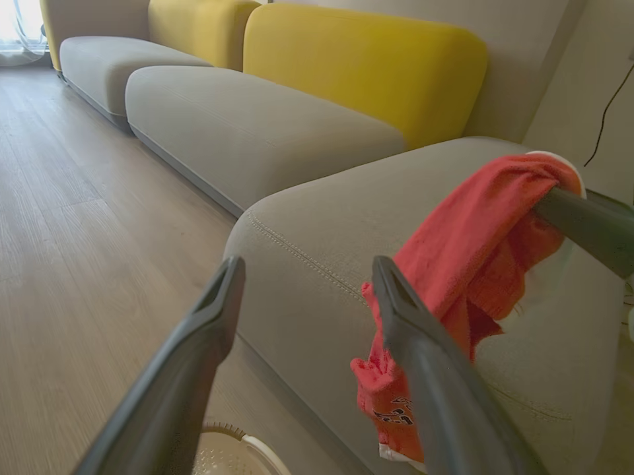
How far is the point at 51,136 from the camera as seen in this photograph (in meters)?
1.491

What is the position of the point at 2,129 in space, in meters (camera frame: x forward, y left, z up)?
(1.481, 1.527, 0.524)

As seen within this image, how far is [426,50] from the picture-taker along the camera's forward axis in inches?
40.18

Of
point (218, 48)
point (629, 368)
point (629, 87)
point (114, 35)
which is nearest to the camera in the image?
point (629, 368)

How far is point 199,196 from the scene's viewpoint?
47.74 inches

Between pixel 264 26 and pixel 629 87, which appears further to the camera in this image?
pixel 264 26

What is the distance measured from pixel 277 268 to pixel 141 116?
1.216 meters

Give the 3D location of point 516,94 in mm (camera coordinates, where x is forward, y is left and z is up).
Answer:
(1133, -719, 520)

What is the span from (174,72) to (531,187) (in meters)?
1.473

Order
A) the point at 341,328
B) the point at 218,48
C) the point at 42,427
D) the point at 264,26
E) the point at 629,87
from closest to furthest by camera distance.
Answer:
the point at 341,328 → the point at 42,427 → the point at 629,87 → the point at 264,26 → the point at 218,48

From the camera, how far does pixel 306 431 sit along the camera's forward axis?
0.585m

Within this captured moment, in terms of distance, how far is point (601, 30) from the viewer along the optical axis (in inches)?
39.21

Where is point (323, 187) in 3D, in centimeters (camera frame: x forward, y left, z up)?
(58.5, -1.0, 9.1)

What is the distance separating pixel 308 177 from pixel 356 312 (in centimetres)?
48.9

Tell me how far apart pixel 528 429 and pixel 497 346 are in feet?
0.267

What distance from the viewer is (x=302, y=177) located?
0.811m

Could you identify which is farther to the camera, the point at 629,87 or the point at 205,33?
the point at 205,33

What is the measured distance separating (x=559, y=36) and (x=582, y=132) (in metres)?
0.346

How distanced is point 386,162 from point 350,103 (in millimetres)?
636

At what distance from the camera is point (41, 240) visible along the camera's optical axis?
2.941 feet

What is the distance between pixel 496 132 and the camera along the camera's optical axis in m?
1.217

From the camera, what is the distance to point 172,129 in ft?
3.761

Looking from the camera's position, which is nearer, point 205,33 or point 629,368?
point 629,368
